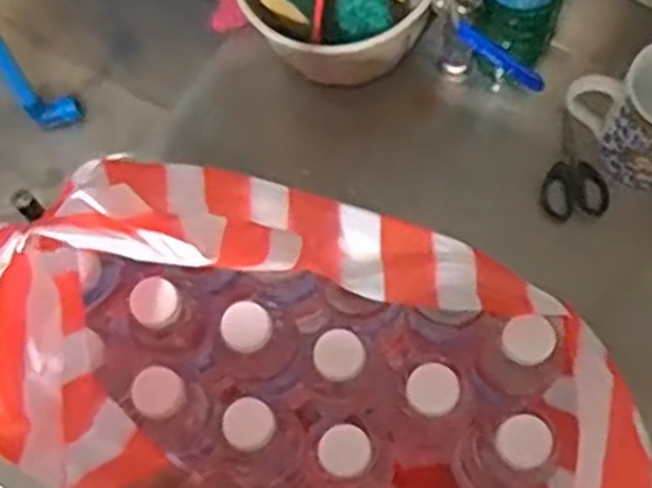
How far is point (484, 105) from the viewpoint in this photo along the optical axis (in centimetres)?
83.4

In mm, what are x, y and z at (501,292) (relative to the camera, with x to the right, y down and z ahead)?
(105, 29, 519)

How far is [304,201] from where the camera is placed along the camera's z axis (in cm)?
53.9

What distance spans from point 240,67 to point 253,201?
325 millimetres

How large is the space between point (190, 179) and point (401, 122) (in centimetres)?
34.5

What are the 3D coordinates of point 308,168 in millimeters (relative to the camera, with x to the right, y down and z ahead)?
(-17, -73, 854)

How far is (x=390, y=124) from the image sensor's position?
2.732ft

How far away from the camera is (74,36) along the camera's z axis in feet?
4.00

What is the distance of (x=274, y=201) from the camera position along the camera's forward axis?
1.755 ft

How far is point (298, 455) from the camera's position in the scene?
2.016 ft

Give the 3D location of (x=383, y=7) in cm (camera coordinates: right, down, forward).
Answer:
(4.8, -19.7, 74.3)

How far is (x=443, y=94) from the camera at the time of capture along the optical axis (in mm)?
815

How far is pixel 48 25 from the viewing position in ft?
4.02

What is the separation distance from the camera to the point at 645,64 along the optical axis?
68.3 centimetres

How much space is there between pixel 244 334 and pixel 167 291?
0.185ft

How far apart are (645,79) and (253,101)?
1.157ft

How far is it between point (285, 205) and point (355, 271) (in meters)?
0.06

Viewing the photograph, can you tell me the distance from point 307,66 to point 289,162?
96 mm
